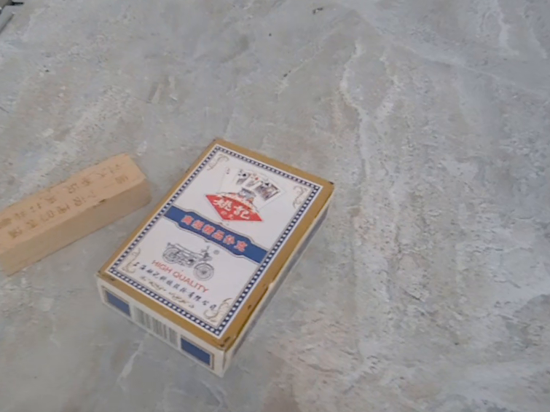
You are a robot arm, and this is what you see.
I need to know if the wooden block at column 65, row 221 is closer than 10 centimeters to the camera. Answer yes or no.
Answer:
No
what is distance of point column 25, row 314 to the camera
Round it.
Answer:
Close to 17 centimeters.
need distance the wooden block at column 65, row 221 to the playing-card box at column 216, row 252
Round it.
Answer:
About 7 centimeters apart.
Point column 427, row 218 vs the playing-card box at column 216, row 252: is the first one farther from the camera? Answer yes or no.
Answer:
Yes
